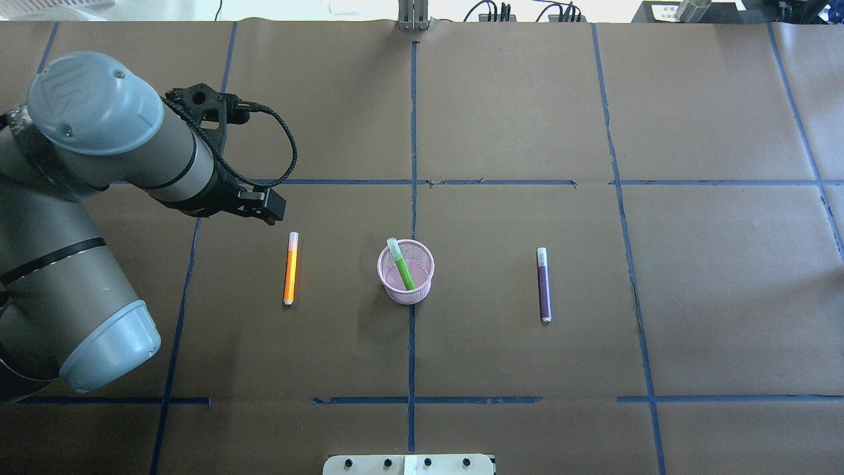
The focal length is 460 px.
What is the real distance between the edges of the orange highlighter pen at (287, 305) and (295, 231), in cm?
13.7
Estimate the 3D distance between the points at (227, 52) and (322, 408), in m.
0.769
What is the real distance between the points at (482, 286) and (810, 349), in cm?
57.0
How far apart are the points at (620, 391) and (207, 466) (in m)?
0.670
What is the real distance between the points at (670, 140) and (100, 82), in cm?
95.5
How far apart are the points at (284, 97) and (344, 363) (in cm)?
56.3
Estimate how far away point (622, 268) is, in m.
0.838
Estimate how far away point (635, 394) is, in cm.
76.3
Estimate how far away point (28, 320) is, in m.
0.354
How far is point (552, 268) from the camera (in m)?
0.839
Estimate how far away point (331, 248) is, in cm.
85.2
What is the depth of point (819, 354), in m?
0.790
